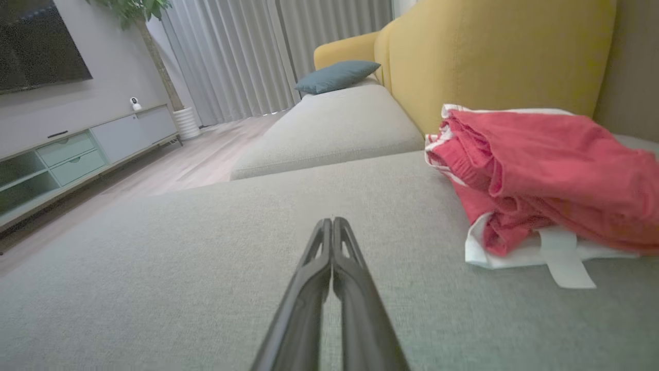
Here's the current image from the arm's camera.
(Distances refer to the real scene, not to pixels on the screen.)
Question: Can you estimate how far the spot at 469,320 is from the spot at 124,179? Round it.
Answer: Taking depth into account, the spot at 124,179 and the spot at 469,320 are 2.83 m apart.

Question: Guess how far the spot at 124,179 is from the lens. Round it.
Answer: The camera is separated from the spot at 124,179 by 2.22 m.

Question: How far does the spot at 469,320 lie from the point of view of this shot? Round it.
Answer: In camera coordinates, the spot at 469,320 has a depth of 0.17 m.

